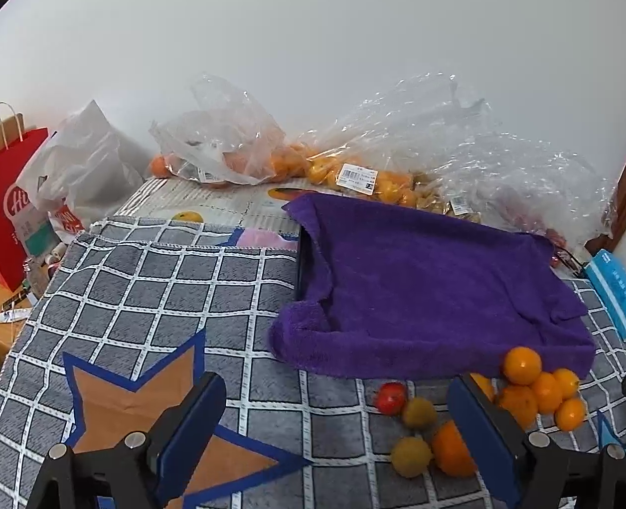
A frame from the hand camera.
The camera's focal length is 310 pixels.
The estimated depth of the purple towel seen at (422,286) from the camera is 302 mm.
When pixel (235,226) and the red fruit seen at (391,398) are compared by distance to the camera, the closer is the red fruit seen at (391,398).
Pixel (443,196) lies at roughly 416 mm from the camera.
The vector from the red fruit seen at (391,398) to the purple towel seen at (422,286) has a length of 146 mm.
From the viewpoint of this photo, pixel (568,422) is 168 mm away.
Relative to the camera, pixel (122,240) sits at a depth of 298 mm.
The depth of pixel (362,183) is 431 mm.
